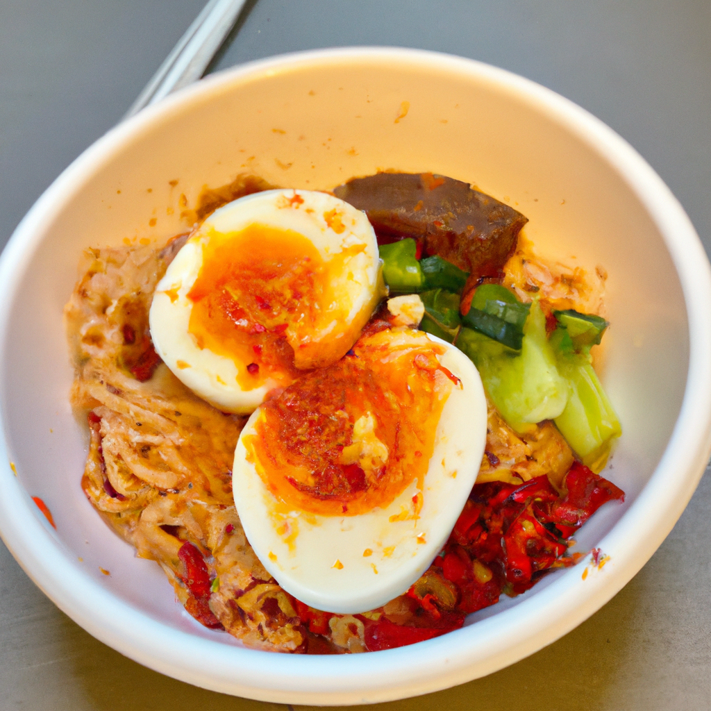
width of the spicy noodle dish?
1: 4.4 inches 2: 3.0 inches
1
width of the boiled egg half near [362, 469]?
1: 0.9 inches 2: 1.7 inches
2
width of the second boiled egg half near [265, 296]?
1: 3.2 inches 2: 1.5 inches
2
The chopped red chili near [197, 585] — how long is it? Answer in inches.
0.7 inches
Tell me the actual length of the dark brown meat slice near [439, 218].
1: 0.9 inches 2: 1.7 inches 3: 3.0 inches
2
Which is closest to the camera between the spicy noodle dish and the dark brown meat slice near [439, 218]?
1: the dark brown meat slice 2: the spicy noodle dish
2
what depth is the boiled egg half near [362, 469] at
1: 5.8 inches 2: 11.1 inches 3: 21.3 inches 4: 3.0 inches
1
